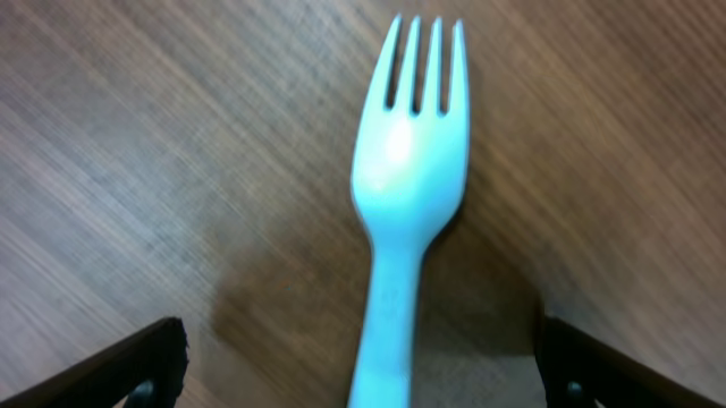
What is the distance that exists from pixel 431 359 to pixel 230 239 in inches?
2.57

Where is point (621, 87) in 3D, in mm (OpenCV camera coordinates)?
(61, -28, 87)

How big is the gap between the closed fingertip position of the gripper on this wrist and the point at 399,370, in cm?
1.4

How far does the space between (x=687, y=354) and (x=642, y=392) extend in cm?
5.3

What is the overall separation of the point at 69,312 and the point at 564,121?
0.151m

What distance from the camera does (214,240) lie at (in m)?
0.103

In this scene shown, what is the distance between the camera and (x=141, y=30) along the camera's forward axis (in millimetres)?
97

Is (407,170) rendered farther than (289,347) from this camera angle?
No

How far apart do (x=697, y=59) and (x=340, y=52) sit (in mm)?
83

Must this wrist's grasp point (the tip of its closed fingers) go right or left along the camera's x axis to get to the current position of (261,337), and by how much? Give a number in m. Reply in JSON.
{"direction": "left", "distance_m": 0.029}

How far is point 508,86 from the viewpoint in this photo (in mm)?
89

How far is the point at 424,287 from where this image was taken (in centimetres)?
9.9

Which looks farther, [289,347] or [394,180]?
[289,347]

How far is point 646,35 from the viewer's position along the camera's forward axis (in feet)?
0.277

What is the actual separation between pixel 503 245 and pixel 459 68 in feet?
0.149

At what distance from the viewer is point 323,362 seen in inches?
4.17

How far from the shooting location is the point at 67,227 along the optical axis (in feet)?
0.353

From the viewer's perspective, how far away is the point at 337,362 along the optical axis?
10.5cm

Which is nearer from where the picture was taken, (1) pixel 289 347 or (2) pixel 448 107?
(2) pixel 448 107

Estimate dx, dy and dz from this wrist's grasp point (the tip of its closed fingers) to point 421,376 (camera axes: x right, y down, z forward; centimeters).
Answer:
(1.7, 1.5, 0.8)

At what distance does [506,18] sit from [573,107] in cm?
2.7

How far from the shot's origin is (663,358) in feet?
0.317

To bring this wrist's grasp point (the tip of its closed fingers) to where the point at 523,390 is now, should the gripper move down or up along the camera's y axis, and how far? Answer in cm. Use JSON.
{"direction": "down", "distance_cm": 1.8}

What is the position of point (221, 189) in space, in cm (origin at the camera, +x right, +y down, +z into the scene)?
(-3.9, -0.4, 10.1)

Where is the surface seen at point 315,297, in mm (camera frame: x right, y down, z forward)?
(-13, 26, 103)
